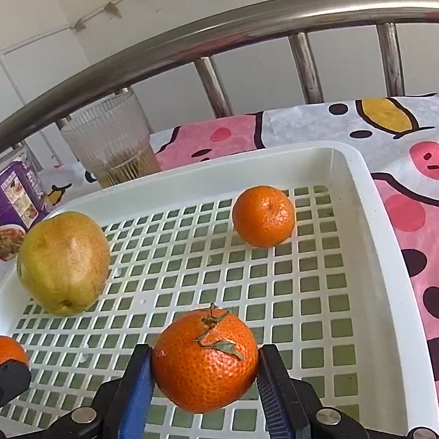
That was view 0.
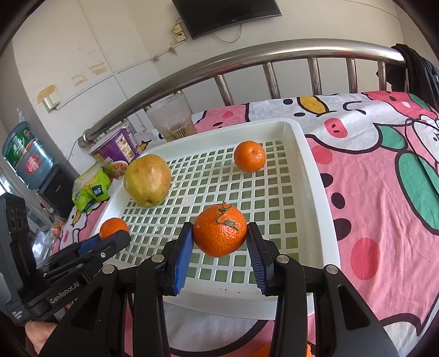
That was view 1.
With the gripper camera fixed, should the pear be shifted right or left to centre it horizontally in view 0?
right
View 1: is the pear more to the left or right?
left
